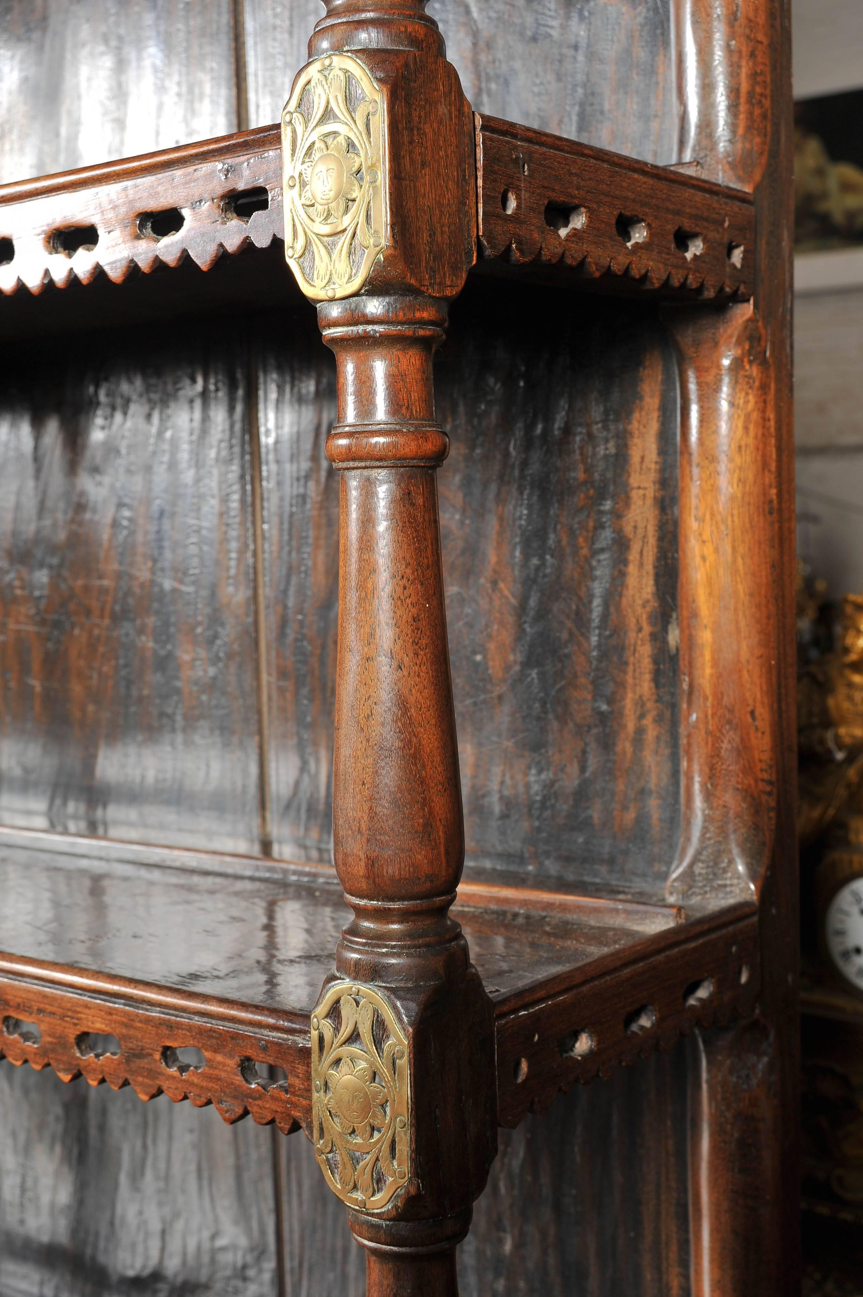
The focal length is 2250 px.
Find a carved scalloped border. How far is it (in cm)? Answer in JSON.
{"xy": [601, 212], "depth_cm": 113.9}
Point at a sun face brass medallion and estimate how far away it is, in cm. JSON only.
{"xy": [333, 177], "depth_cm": 103.5}
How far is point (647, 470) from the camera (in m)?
1.359
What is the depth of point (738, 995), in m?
1.313
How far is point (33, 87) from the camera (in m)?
1.577
